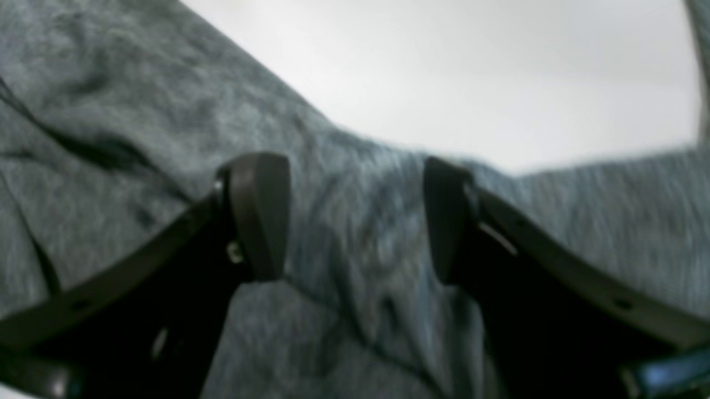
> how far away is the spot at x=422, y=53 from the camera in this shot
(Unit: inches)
Looks like 6.3 in.
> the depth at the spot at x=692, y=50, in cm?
The camera is 15.6 cm from the spot at x=692, y=50.
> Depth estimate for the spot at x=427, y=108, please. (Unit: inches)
About 6.2 in.
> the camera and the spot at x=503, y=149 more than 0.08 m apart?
yes
